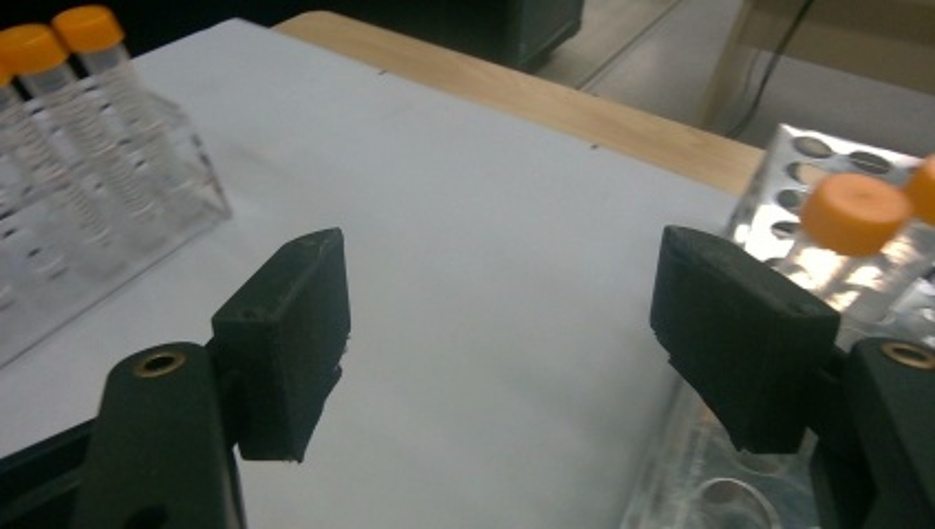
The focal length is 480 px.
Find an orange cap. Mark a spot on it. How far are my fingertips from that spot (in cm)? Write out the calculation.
Where the fingertips would meet: pixel (504, 292), depth ≈ 11.2 cm
Orange cap: pixel (854, 208), depth ≈ 11.5 cm
Forward = object depth - fingertip depth = 11.5 - 11.2 = 0.3 cm
Right of the fingertips ≈ 8.5 cm
Down from the fingertips ≈ -2.0 cm
Total distance = √(forward² + right² + down²) = √(0.3² + 8.5² + (-2.0)²) = 8.7 cm
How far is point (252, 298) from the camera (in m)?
0.073
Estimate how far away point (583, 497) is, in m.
0.191
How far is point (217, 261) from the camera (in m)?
0.272
